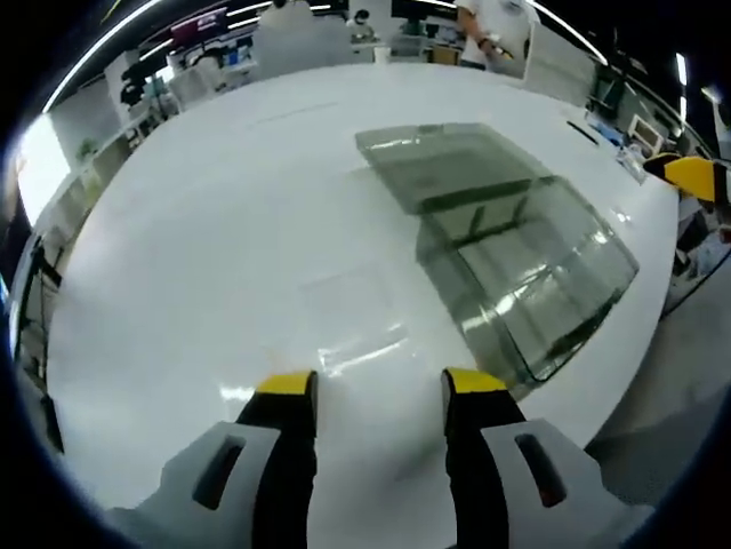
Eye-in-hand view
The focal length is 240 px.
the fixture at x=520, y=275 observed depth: 6.4 inches
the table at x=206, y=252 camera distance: 7.0 inches
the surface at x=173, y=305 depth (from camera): 5.8 inches
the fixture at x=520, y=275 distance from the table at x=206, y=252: 10.3 inches
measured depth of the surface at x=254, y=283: 6.3 inches
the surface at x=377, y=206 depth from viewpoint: 8.1 inches
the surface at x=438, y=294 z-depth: 6.1 inches
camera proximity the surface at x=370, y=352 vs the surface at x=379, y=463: The surface at x=379, y=463
